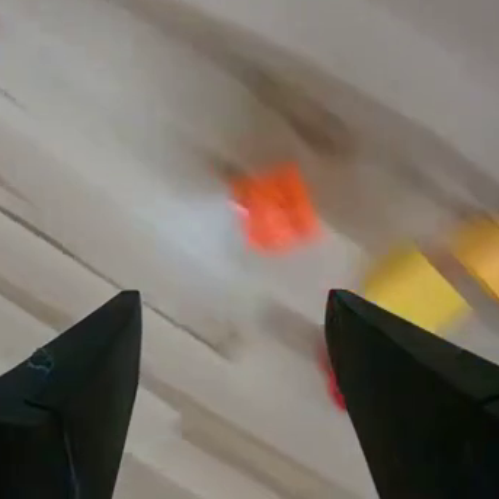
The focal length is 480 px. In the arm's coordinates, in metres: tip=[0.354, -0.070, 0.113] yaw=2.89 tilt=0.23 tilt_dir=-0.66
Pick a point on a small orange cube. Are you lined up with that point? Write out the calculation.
Small orange cube: at (274, 207)
Going straight down, the gripper lands at: (275, 214)
Error right in the image ≈ -0.001 m
Error up in the image ≈ 0.003 m
Image right, in the arm's axes = (cos(yaw), sin(yaw)) = (cos(2.89), sin(2.89)) = (-0.969, 0.249)
Image up, in the arm's axes = (-sin(yaw), cos(yaw)) = (-0.249, -0.969)
Move = error right * image right + error up * image up = -0.001 * (-0.969, 0.249) + 0.003 * (-0.249, -0.969) = (0.000, -0.003) m
Target = tip + move = (0.354, -0.070) + (0.000, -0.003) = (0.354, -0.073) m
Distance to move = sqrt(0.000^2 + (-0.003)^2) = 0.003 m
Lined up (within 0.02 m)? 0.003 < 0.02, so yes
